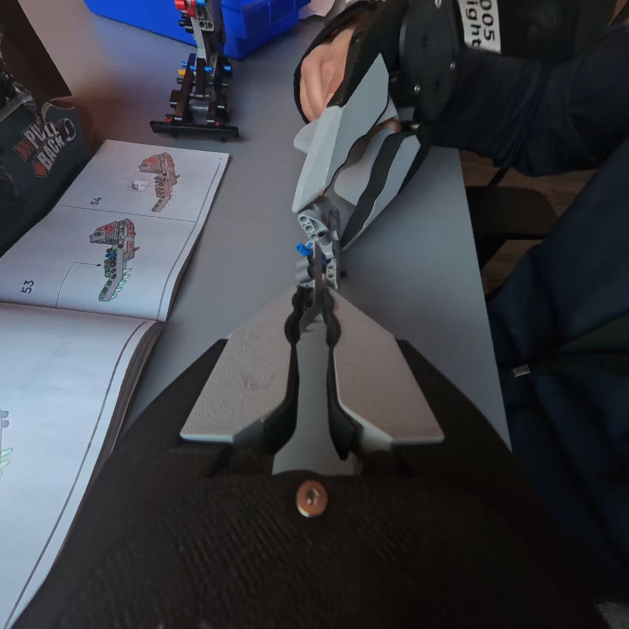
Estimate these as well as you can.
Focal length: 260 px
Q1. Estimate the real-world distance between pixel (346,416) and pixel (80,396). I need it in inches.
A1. 6.3 inches

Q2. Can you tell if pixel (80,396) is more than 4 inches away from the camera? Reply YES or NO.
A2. YES

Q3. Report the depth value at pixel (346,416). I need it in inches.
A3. 2.7 inches

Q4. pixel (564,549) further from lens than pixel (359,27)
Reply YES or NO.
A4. YES

